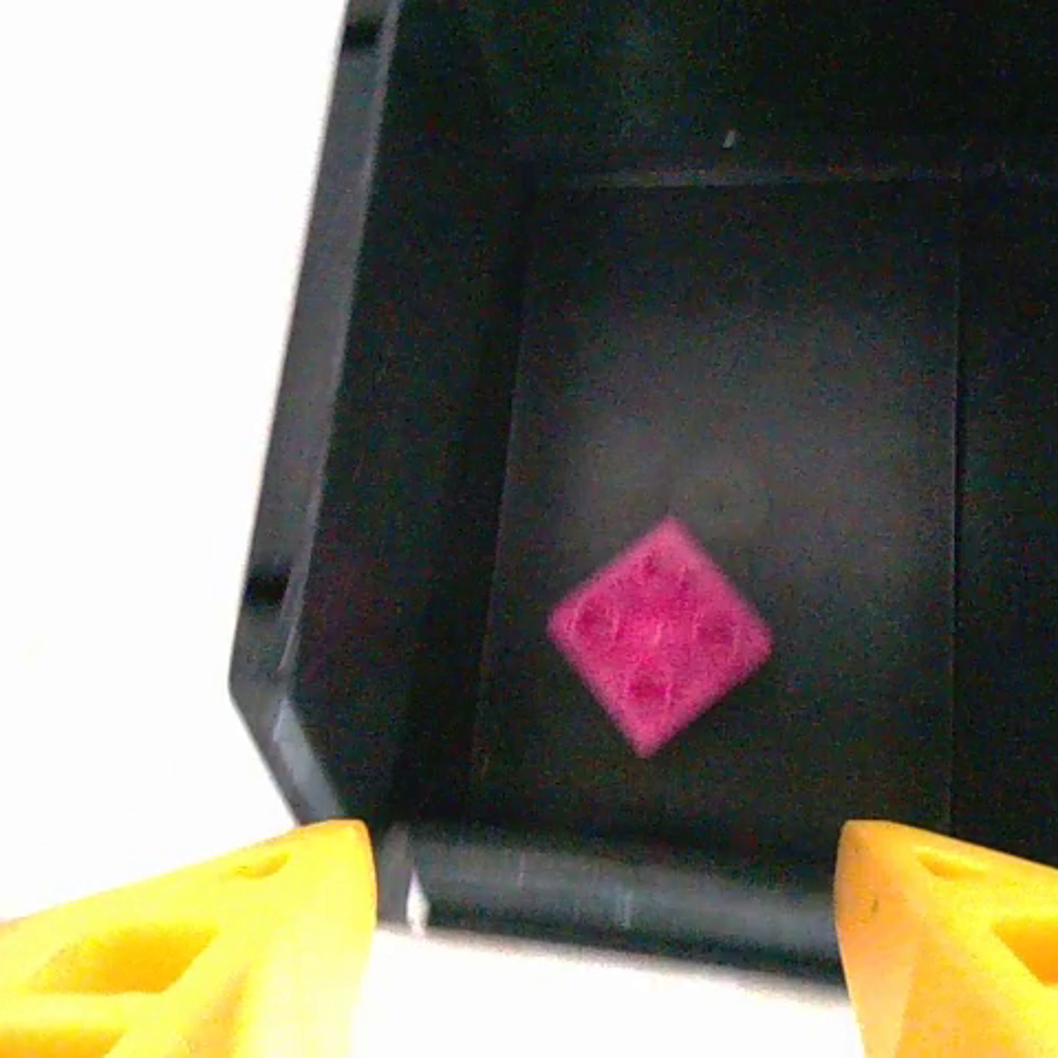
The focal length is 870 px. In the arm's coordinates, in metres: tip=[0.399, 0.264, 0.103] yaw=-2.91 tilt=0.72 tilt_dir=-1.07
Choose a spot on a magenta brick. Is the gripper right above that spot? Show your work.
Magenta brick: pixel (660, 638)
Spot straight below the gripper: (697, 810)
Gap right in the image ≈ -0.004 m
Gap up in the image ≈ 0.033 m
Image right, in the arm's axes = (cos(yaw), sin(yaw)) = (cos(-2.91), sin(-2.91)) = (-0.973, -0.230)
Image up, in the arm's axes = (-sin(yaw), cos(yaw)) = (0.230, -0.973)
Move = gap right × image right + gap up × image up = -0.004 × (-0.973, -0.230) + 0.033 × (0.230, -0.973) = (0.011, -0.031) m
Goal = tip + move = (0.399, 0.264) + (0.011, -0.031) = (0.410, 0.233) m
Distance to move = √(0.011² + (-0.031)²) = 0.033 m
Lined up (within 0.02 m)? 0.033 ≥ 0.02, so no
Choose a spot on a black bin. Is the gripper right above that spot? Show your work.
Black bin: pixel (799, 276)
Spot straight below the gripper: (697, 810)
Gap right in the image ≈ 0.026 m
Gap up in the image ≈ 0.116 m
Image right, in the arm's axes = (cos(yaw), sin(yaw)) = (cos(-2.91), sin(-2.91)) = (-0.973, -0.230)
Image up, in the arm's axes = (-sin(yaw), cos(yaw)) = (0.230, -0.973)
Move = gap right × image right + gap up × image up = 0.026 × (-0.973, -0.230) + 0.116 × (0.230, -0.973) = (0.001, -0.119) m
Goal = tip + move = (0.399, 0.264) + (0.001, -0.119) = (0.400, 0.145) m
Distance to move = √(0.001² + (-0.119)²) = 0.119 m
Lined up (within 0.02 m)? 0.119 ≥ 0.02, so no
